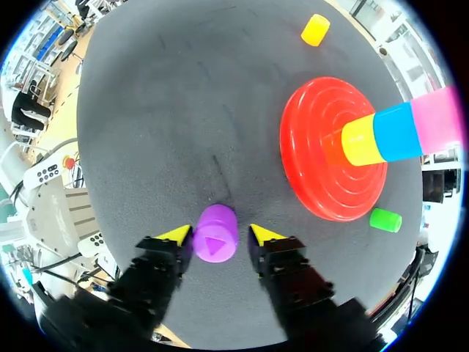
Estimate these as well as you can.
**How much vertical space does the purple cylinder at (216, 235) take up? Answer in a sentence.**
I'd say 2.3 inches.

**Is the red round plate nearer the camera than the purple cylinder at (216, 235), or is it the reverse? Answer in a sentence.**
The purple cylinder is closer to the camera.

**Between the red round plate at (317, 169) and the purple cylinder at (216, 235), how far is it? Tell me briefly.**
Approximately 4.2 inches.

